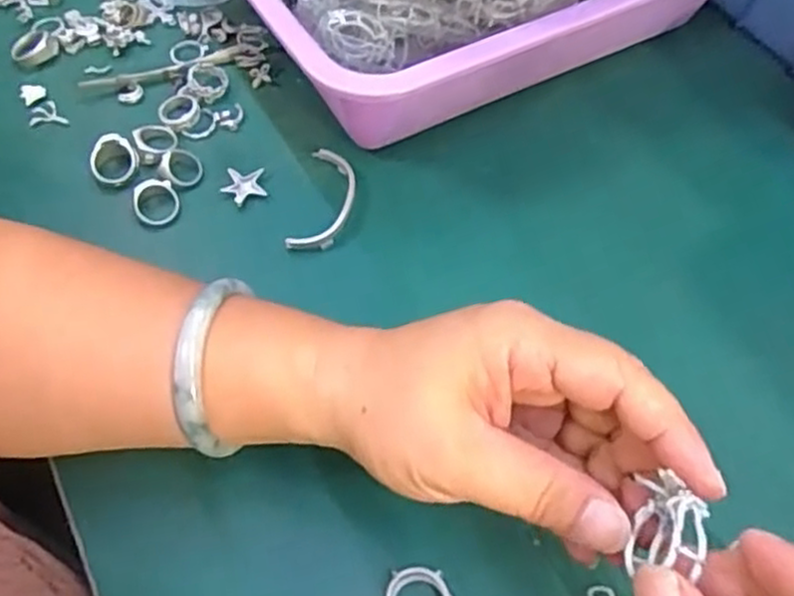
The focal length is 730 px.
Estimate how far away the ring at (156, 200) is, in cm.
38.1
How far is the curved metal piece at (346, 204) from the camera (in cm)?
38.1
